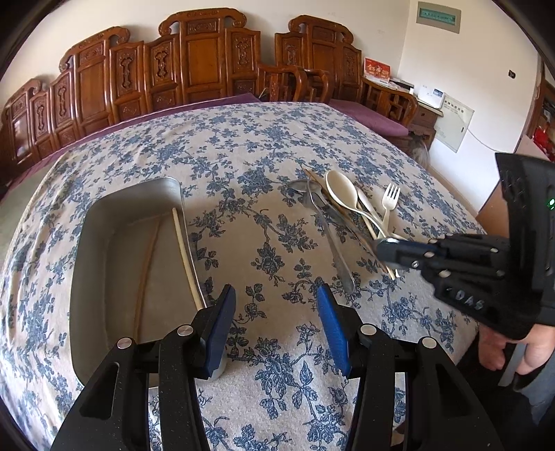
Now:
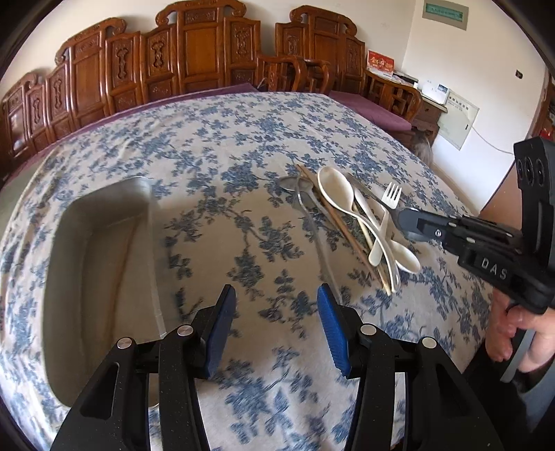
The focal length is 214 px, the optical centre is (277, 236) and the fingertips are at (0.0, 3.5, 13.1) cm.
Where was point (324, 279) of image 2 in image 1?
[337, 267]
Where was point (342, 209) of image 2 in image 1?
[349, 207]
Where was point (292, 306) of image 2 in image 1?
[311, 290]
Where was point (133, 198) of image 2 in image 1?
[158, 197]
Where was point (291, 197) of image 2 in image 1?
[302, 198]
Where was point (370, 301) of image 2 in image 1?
[378, 285]
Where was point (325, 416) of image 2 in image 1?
[346, 387]
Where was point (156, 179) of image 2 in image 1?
[178, 182]
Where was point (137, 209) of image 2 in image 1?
[162, 208]
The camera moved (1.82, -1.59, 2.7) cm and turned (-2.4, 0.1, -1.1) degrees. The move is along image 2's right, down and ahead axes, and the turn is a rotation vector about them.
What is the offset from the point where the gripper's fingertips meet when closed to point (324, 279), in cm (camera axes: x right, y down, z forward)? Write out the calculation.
Same point in image 1: (337, 267)
Lens distortion: small
Without the rotation = (337, 267) rotated by (2.4, -0.1, 1.1) degrees = (336, 259)
Disparity in y = 259 - 279 = -20 px
Pixels from centre = 259 - 236 = 23 px
Depth = (focal length * move down - pixels from centre * move ahead) / disparity = (214 * (-1.59) - 23 * 2.7) / (-20) = (-340.26 - 62.1) / (-20) = -402.36 / (-20) = 20.1 cm
Right of the camera ~ 4.6 cm
Down from the camera ~ 4.2 cm
From the fingertips = (right, down, depth) - fingertips = (4.6, 4.2, 20.1) - (0.0, 3.5, 13.1) = (4.6, 0.7, 7.0) cm
Between the fingers? no
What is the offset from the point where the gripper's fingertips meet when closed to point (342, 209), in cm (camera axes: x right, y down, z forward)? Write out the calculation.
Same point in image 1: (349, 207)
Lens distortion: small
Without the rotation = (349, 207) rotated by (2.4, -0.1, 1.1) degrees = (350, 199)
Disparity in y = 199 - 209 = -10 px
Pixels from centre = 199 - 236 = -37 px
Depth = (focal length * move down - pixels from centre * move ahead) / disparity = (214 * (-1.59) - (-37) * 2.7) / (-10) = (-340.26 - (-99.9)) / (-10) = -240.36 / (-10) = 24.0 cm
Right of the camera ~ 7.7 cm
Down from the camera ~ -3.1 cm
From the fingertips = (right, down, depth) - fingertips = (7.7, -3.1, 24.0) - (0.0, 3.5, 13.1) = (7.7, -6.6, 10.9) cm
Between the fingers? no
